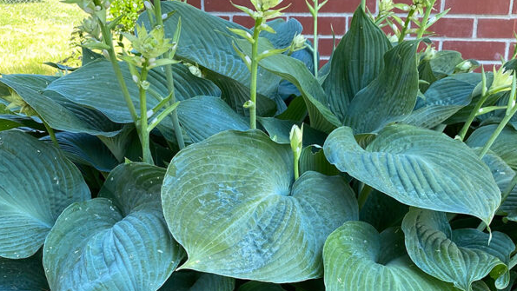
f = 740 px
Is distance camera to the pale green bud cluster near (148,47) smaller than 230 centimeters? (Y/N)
Y

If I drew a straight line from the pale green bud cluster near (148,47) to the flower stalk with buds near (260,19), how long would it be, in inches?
6.9

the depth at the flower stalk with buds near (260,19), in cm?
113.3

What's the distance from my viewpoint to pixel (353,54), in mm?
1239

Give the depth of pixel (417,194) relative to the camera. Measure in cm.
112.8

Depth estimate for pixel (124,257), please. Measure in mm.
1120

